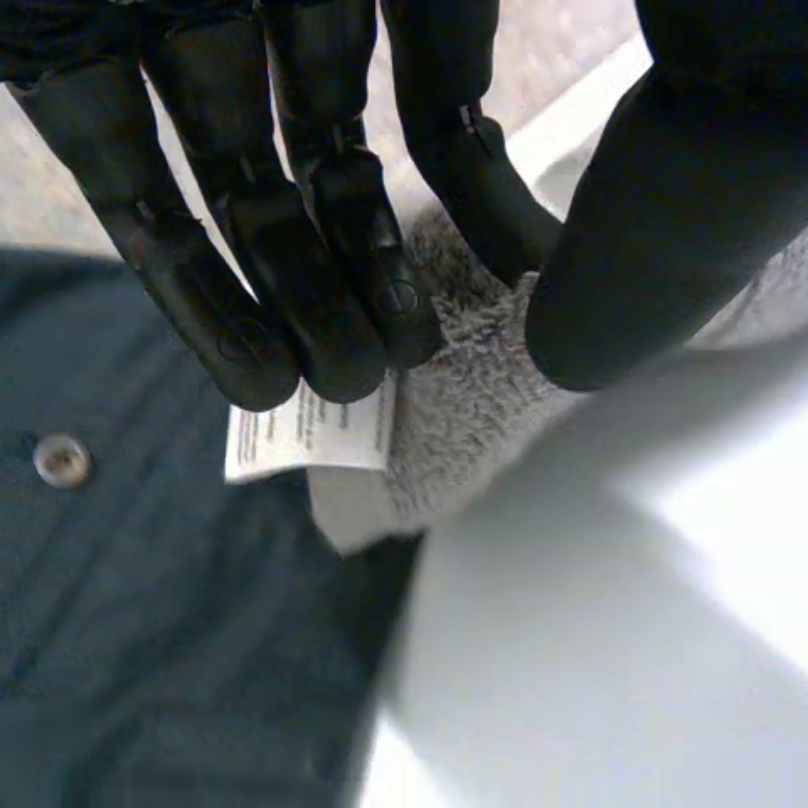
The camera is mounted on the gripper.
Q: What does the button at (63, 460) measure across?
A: approx. 1.6 cm
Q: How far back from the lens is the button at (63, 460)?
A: approx. 20.2 cm
